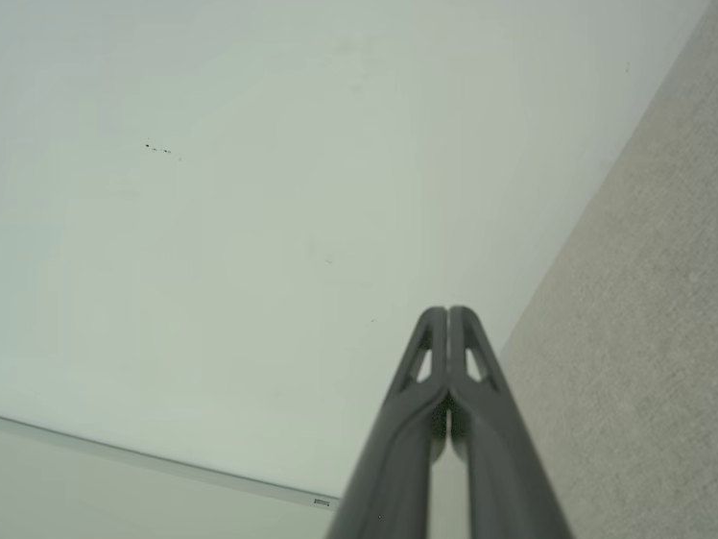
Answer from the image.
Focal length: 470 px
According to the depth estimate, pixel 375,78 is 23 inches from the camera.
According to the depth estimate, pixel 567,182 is 23 inches from the camera.
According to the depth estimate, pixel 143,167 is 29 inches from the camera.
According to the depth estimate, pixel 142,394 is 40 inches from the camera.
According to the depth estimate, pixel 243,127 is 26 inches from the camera.
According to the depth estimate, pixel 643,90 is 20 inches from the camera.
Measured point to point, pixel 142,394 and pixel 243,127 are 25 inches apart.
